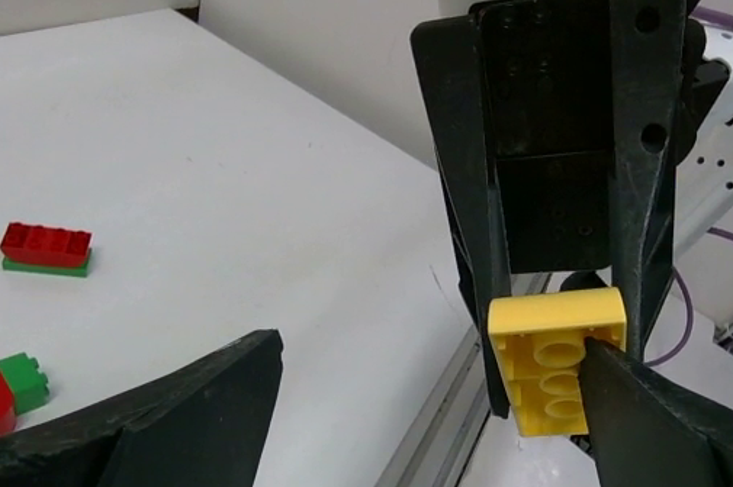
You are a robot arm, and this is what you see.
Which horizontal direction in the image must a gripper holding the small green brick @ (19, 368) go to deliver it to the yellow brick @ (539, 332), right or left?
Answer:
right
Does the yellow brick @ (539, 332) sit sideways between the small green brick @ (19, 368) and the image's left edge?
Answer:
no
